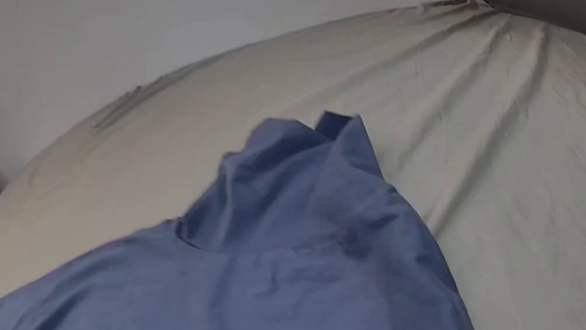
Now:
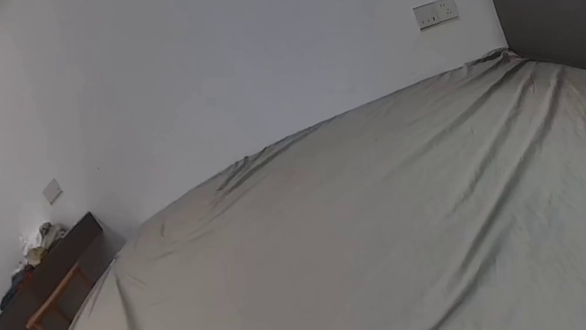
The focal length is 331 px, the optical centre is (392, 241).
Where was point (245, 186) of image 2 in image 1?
[118, 123]
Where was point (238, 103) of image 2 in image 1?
[138, 20]
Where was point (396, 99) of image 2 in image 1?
[326, 30]
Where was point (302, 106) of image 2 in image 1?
[212, 28]
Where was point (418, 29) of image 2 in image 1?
out of view
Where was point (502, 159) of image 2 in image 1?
[461, 119]
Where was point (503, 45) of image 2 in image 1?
out of view
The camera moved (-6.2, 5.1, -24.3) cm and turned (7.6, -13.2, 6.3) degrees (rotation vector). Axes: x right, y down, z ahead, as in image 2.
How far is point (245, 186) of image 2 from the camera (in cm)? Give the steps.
Match in image 1: (118, 123)
Lens distortion: too large to triangulate
Depth ≈ 103.8 cm
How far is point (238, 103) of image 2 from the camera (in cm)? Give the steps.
Match in image 1: (138, 20)
Lens distortion: too large to triangulate
Depth ≈ 121.9 cm
